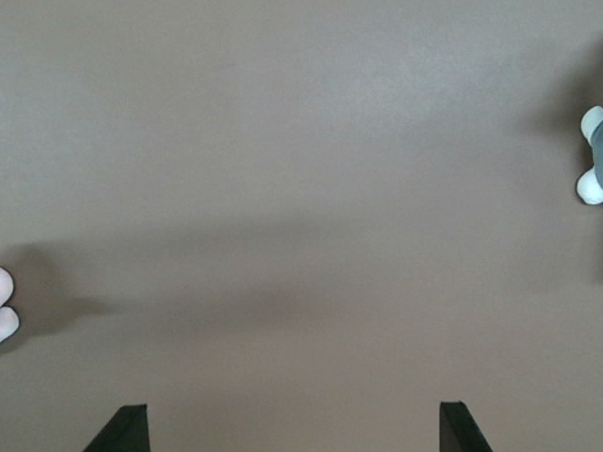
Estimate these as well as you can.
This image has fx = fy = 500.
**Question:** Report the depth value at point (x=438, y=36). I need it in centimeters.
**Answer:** ~55.2 centimeters.

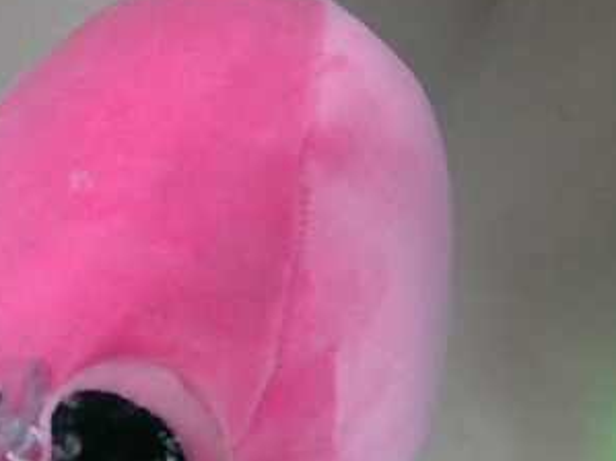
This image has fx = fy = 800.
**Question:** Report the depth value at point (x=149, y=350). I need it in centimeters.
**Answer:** ~13.2 centimeters.

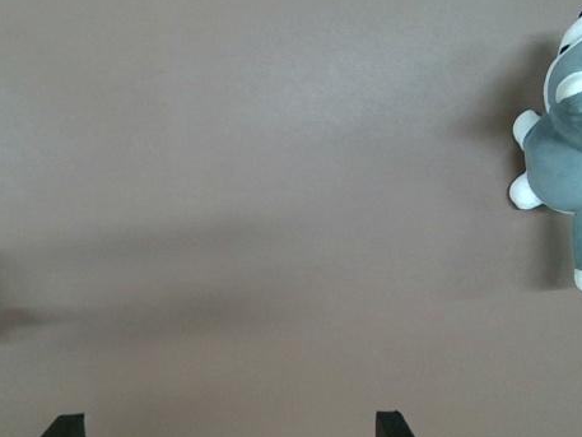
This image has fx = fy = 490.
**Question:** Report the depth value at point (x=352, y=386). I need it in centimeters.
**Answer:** ~62.2 centimeters.

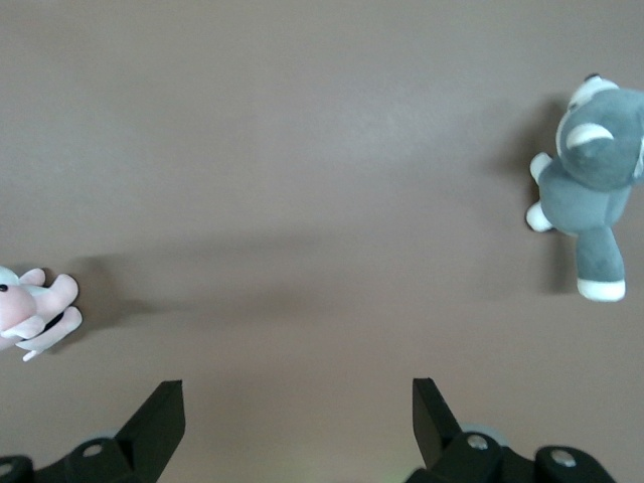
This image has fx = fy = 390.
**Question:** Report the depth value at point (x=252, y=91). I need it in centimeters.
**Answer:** ~56.0 centimeters.

